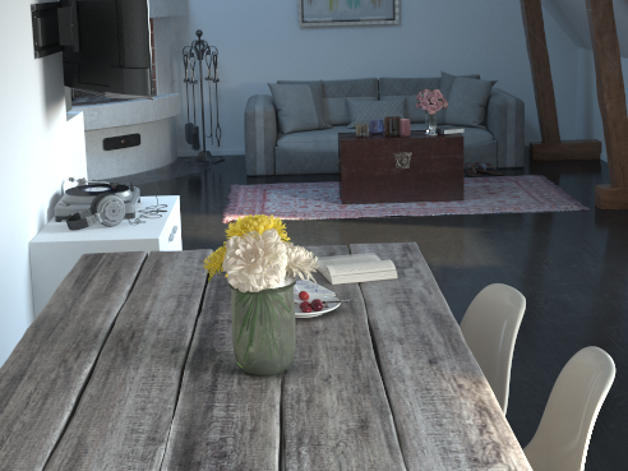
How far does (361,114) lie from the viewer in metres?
10.1

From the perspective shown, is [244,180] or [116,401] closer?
[116,401]

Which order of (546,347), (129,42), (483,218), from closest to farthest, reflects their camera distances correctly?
(546,347), (129,42), (483,218)

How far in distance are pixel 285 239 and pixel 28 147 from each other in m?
3.06

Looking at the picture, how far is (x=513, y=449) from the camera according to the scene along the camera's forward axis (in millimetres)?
2160

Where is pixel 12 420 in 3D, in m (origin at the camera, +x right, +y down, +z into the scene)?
(-0.63, 0.39, 2.37)

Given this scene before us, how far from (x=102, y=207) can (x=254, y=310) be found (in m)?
3.07

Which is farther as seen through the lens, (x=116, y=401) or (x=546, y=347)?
(x=546, y=347)

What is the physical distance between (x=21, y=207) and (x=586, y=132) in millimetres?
6897

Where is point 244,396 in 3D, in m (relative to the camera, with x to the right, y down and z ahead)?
(-0.15, 0.35, 2.47)

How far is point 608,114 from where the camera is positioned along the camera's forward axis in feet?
26.0

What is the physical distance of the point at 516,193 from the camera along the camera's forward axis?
28.6 feet

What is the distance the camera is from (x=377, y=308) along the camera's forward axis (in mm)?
3096

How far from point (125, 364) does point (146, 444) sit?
499mm

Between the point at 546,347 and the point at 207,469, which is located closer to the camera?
the point at 207,469

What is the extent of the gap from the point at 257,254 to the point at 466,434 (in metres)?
0.59

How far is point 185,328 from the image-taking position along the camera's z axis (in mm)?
2955

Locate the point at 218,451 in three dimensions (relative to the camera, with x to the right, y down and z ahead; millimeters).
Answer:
(-183, 414, 2188)

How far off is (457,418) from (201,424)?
20.6 inches

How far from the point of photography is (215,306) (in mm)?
3148

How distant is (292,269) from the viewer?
254 centimetres

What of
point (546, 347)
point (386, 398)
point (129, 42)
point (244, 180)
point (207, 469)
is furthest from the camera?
point (244, 180)

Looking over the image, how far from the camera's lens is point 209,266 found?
2.57m
